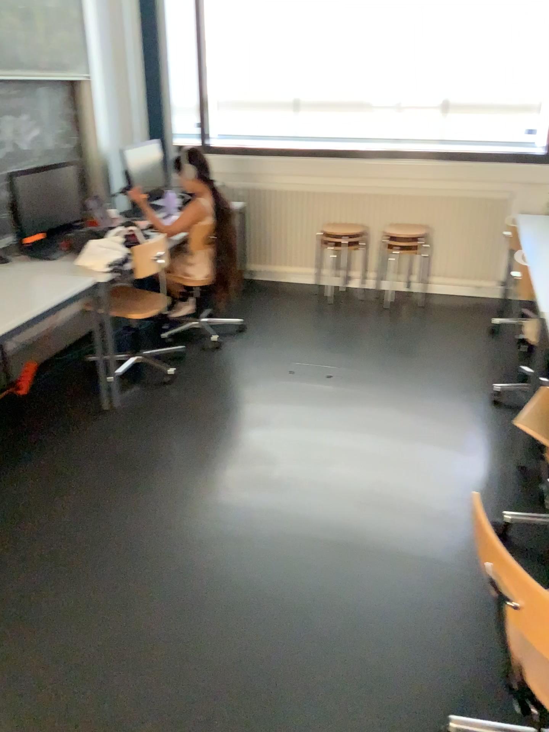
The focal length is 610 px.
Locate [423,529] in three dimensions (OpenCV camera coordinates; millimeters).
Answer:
(587, 670, 2381)

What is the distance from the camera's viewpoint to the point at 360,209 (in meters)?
4.96

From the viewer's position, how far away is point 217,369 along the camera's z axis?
3742 millimetres

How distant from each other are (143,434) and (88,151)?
2.10 meters

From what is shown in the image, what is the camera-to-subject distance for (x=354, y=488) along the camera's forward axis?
8.62 ft

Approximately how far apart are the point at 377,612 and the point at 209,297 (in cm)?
249

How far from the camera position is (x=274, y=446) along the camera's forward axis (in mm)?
2938

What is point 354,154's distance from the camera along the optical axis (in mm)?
4922

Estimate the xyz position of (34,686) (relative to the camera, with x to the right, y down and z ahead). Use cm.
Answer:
(-69, 95, 175)

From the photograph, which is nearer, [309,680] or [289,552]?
[309,680]

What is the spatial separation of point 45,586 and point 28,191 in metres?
2.15

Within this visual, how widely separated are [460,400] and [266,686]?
2051mm

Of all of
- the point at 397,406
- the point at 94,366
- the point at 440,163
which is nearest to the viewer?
the point at 397,406

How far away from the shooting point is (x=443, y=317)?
4.53 meters

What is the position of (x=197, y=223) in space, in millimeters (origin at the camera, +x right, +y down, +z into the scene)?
(-467, -829, 3734)

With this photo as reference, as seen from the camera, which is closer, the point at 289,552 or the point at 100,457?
the point at 289,552

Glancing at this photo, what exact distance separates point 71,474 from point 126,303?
1066 mm

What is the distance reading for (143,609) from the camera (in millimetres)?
2006

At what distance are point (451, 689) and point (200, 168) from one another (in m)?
3.06

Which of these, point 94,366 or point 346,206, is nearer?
point 94,366

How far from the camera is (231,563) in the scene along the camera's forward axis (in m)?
2.21

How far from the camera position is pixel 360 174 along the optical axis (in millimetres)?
4887

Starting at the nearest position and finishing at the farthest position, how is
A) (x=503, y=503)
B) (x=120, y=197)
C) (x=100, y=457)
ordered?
(x=503, y=503) < (x=100, y=457) < (x=120, y=197)
